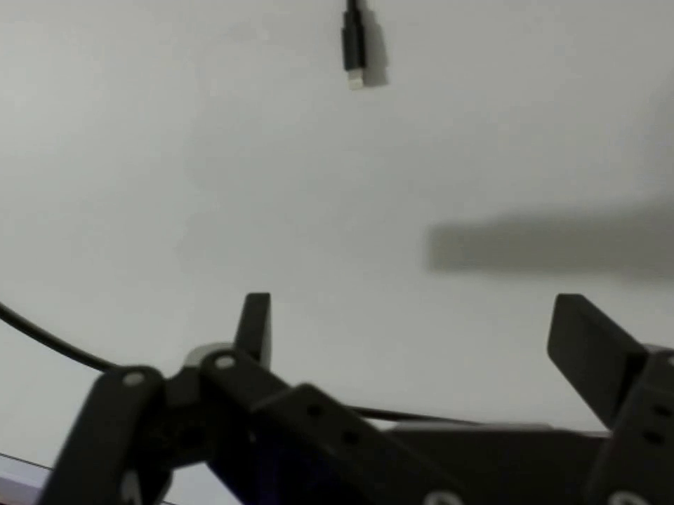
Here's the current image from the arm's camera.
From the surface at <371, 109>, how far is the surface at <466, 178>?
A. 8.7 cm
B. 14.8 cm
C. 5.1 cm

C

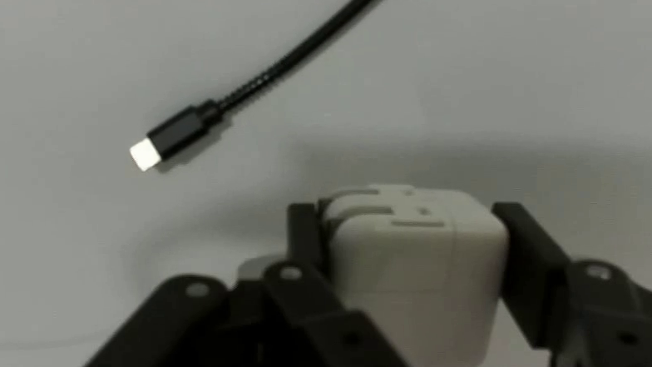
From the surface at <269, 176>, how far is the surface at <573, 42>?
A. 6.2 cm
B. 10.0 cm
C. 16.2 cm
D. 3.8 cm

B

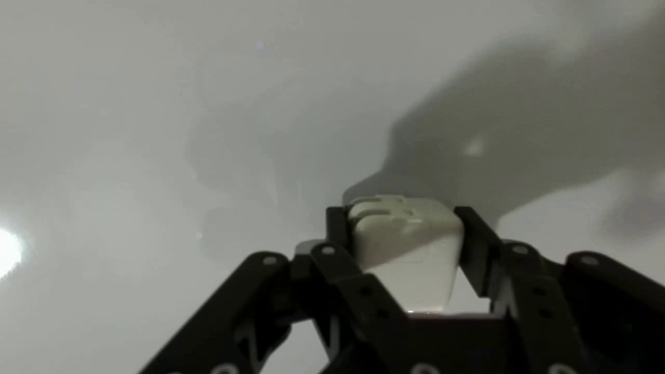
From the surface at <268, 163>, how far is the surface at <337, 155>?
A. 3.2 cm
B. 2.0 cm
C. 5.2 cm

A

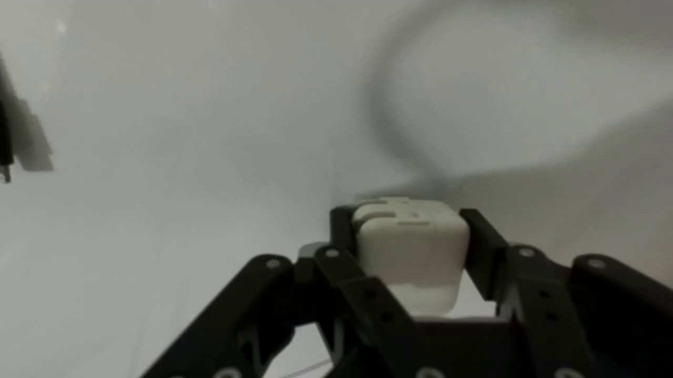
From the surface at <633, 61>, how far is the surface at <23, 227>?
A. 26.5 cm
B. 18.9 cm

A

